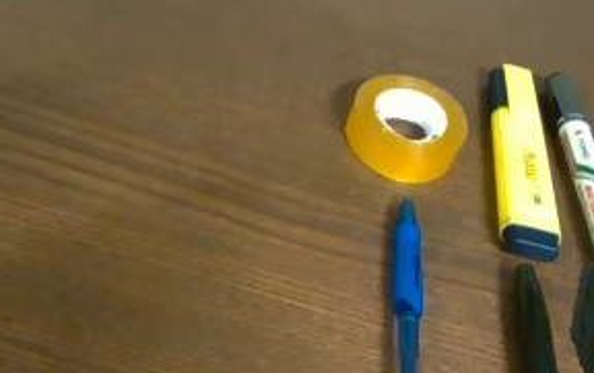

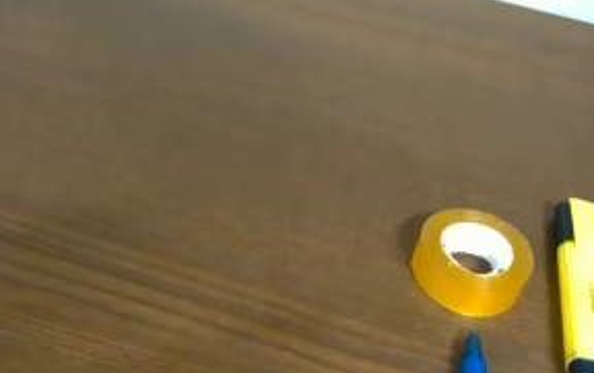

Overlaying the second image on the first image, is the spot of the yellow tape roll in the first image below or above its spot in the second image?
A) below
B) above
B
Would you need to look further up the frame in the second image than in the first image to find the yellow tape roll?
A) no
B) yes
A
